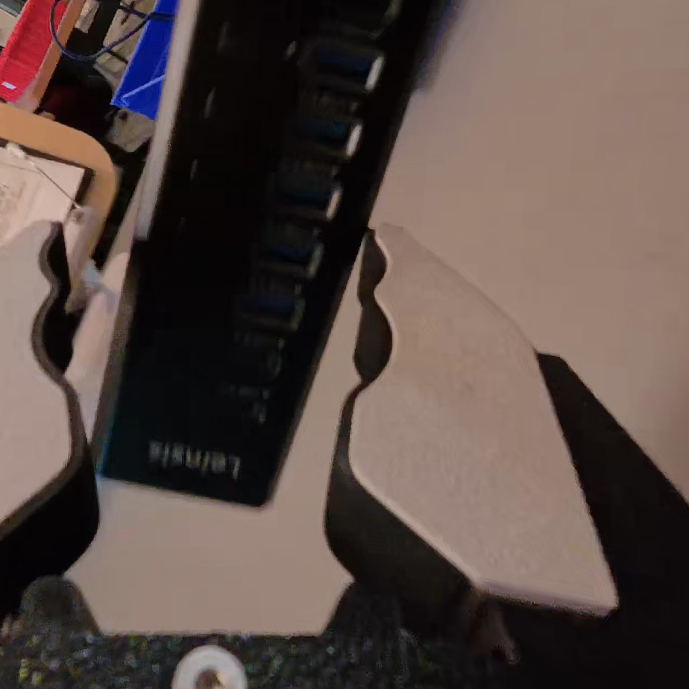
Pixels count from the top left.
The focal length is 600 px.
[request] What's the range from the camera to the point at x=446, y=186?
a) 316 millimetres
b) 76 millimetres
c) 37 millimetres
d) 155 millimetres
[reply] a
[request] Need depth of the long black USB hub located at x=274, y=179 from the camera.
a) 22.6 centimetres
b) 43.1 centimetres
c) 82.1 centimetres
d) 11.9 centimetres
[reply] d
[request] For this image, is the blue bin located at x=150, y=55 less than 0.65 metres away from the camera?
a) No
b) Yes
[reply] b
